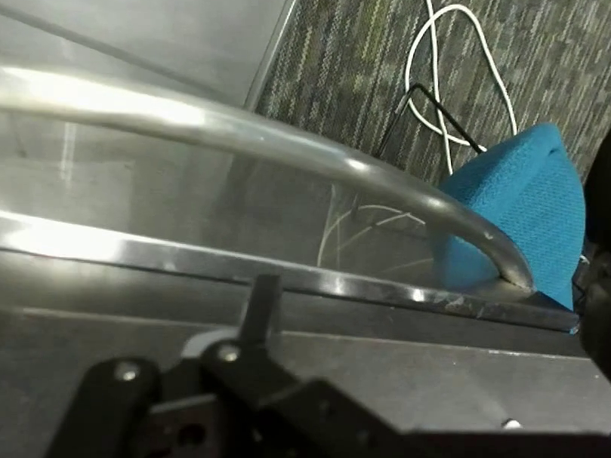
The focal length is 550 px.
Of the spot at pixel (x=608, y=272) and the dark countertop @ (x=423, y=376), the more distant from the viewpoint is the spot at pixel (x=608, y=272).
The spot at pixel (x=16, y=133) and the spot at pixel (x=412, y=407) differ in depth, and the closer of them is the spot at pixel (x=16, y=133).
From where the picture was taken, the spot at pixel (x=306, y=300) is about 28.5 cm away.
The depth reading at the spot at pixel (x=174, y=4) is 102.9 cm.
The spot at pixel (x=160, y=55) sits 105.8 cm from the camera.
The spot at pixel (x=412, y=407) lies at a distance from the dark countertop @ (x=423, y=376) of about 2.3 cm.
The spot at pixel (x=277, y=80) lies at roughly 120.4 cm from the camera.
